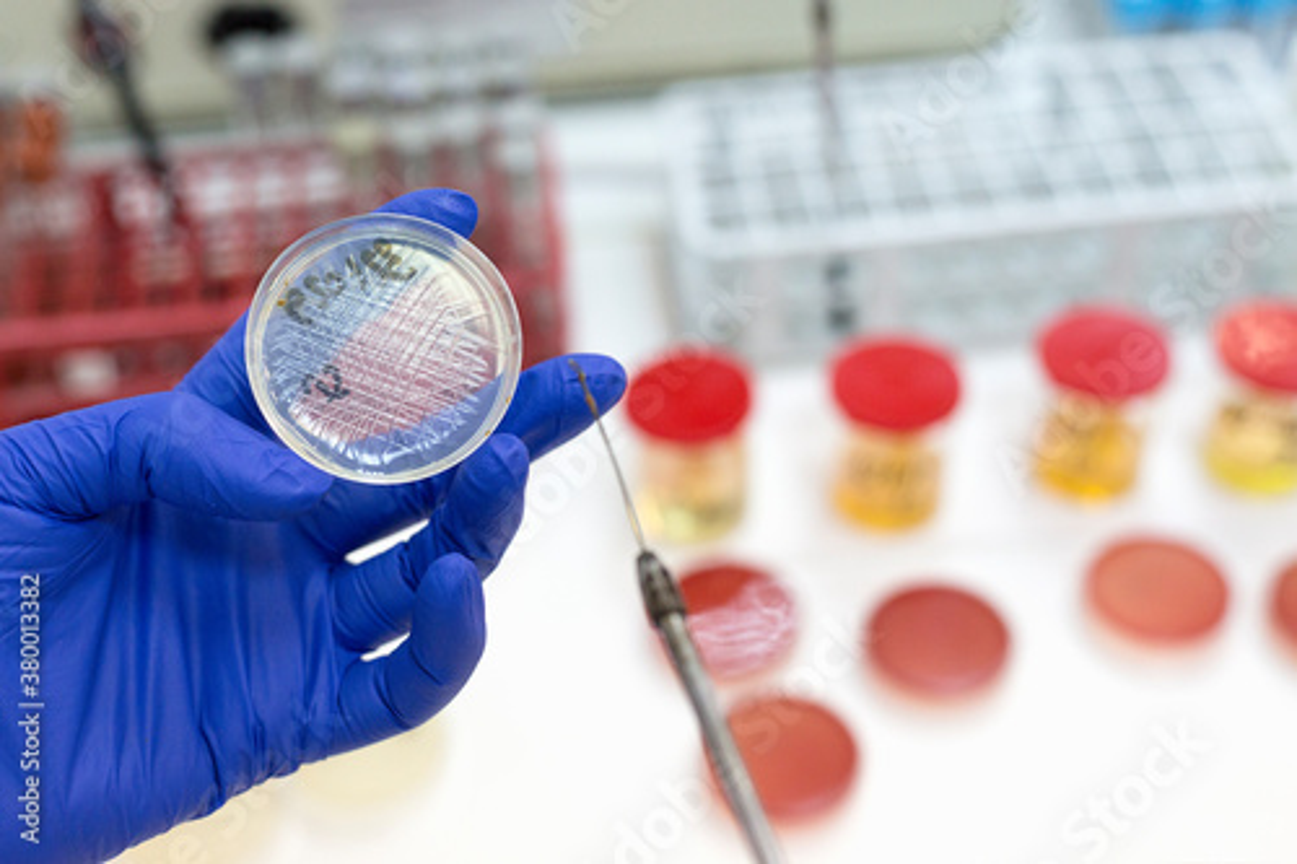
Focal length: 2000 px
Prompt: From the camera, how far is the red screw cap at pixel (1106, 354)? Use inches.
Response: Around 40.0in.

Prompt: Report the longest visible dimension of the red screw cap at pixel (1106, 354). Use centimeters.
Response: I'd guess 6.6cm.

